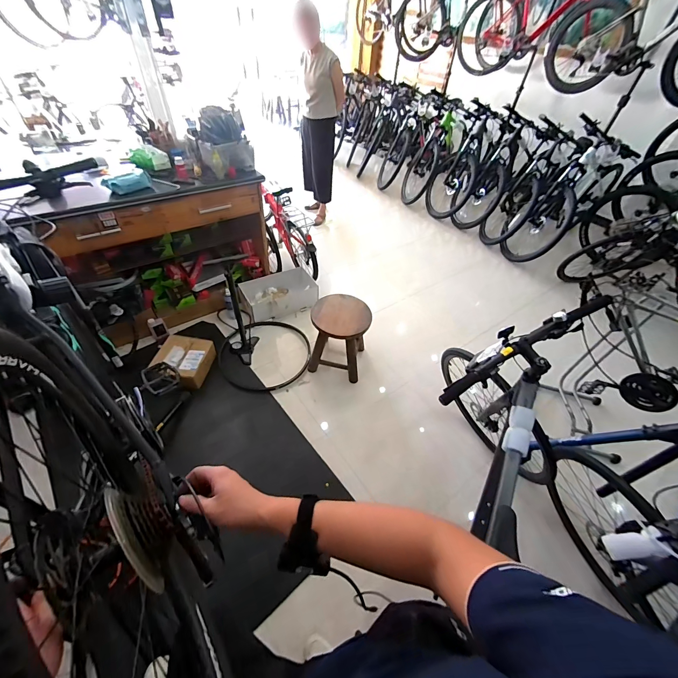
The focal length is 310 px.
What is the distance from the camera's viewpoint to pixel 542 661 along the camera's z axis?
0.765 feet

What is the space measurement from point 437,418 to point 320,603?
1.075 m

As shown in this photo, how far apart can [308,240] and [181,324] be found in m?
1.084

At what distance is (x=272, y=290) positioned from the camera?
2.486 m

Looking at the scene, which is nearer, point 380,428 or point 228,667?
point 228,667

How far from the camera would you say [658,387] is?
53.31 inches

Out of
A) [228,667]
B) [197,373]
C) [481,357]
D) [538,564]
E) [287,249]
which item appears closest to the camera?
[228,667]

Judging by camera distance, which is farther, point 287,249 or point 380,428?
point 287,249

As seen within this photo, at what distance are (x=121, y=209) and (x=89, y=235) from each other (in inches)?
8.10

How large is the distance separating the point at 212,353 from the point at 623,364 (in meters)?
2.152

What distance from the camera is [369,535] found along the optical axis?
15.20 inches

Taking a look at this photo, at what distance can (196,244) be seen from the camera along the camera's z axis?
2.260 meters

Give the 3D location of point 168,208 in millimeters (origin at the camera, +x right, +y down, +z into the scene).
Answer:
(-973, -743, 1780)

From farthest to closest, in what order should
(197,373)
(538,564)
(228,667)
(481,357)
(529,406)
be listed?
(197,373), (538,564), (481,357), (529,406), (228,667)

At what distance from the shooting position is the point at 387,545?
37.6 cm

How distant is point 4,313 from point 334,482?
53.63 inches

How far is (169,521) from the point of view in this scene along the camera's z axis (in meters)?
0.424

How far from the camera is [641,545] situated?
66.7cm

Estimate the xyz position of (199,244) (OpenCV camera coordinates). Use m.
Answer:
(-1.014, -0.692, 2.277)

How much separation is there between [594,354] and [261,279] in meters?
2.126

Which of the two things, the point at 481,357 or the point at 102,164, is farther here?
the point at 102,164

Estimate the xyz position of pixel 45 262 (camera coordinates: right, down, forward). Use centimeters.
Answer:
(-81.4, -21.3, 86.6)

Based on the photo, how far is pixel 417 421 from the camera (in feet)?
6.092
